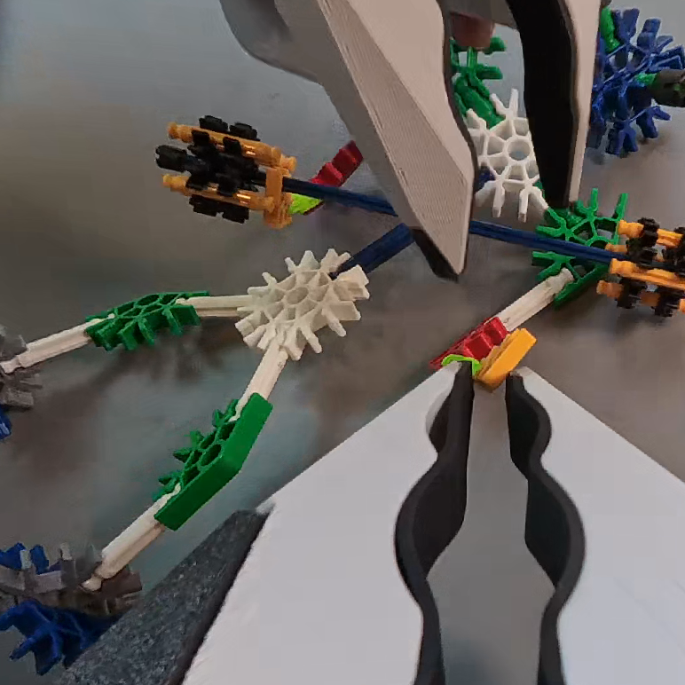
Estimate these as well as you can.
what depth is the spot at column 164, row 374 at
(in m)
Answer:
0.235
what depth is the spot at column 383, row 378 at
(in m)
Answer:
0.210
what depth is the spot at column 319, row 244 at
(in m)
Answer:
0.242
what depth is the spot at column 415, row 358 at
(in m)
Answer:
0.210
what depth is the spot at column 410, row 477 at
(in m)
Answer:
0.101
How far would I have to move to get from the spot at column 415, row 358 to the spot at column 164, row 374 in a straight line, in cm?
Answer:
7.8
